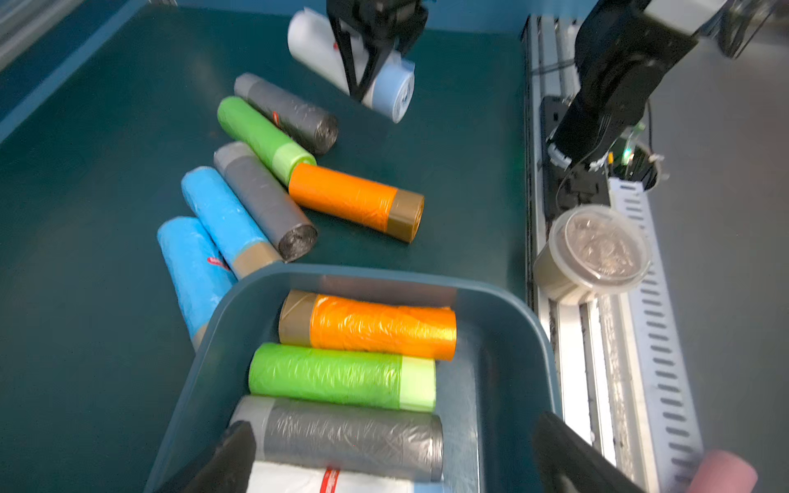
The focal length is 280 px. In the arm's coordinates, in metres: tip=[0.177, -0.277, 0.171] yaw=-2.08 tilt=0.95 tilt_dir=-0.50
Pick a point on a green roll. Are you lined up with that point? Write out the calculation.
Green roll: at (341, 377)
Going straight down, the gripper lands at: (390, 418)
Offset right in the picture ≈ -0.039 m
Offset up in the picture ≈ 0.026 m
Picture right, in the arm's axes = (cos(yaw), sin(yaw)) = (cos(-2.08), sin(-2.08)) = (-0.487, -0.873)
Picture up, in the arm's axes = (-sin(yaw), cos(yaw)) = (0.873, -0.487)
Move = offset right × picture right + offset up × picture up = -0.039 × (-0.487, -0.873) + 0.026 × (0.873, -0.487) = (0.042, 0.021) m
Target = tip + move = (0.177, -0.277) + (0.042, 0.021) = (0.219, -0.256) m
Length of the move = √(0.042² + 0.021²) = 0.047 m
Lined up (within 0.02 m)? 0.047 ≥ 0.02, so no
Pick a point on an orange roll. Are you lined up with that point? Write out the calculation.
Orange roll: at (327, 322)
Going straight down, the gripper lands at: (390, 418)
Offset right in the picture ≈ -0.053 m
Offset up in the picture ≈ 0.066 m
Picture right, in the arm's axes = (cos(yaw), sin(yaw)) = (cos(-2.08), sin(-2.08)) = (-0.487, -0.873)
Picture up, in the arm's axes = (-sin(yaw), cos(yaw)) = (0.873, -0.487)
Move = offset right × picture right + offset up × picture up = -0.053 × (-0.487, -0.873) + 0.066 × (0.873, -0.487) = (0.083, 0.014) m
Target = tip + move = (0.177, -0.277) + (0.083, 0.014) = (0.260, -0.263) m
Length of the move = √(0.083² + 0.014²) = 0.084 m
Lined up (within 0.02 m)? 0.084 ≥ 0.02, so no
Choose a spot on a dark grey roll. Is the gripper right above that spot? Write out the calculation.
Dark grey roll: at (302, 120)
Going straight down, the gripper lands at: (390, 418)
Offset right in the picture ≈ -0.108 m
Offset up in the picture ≈ 0.302 m
Picture right, in the arm's axes = (cos(yaw), sin(yaw)) = (cos(-2.08), sin(-2.08)) = (-0.487, -0.873)
Picture up, in the arm's axes = (-sin(yaw), cos(yaw)) = (0.873, -0.487)
Move = offset right × picture right + offset up × picture up = -0.108 × (-0.487, -0.873) + 0.302 × (0.873, -0.487) = (0.316, -0.053) m
Target = tip + move = (0.177, -0.277) + (0.316, -0.053) = (0.493, -0.330) m
Length of the move = √(0.316² + (-0.053)²) = 0.320 m
Lined up (within 0.02 m)? 0.320 ≥ 0.02, so no
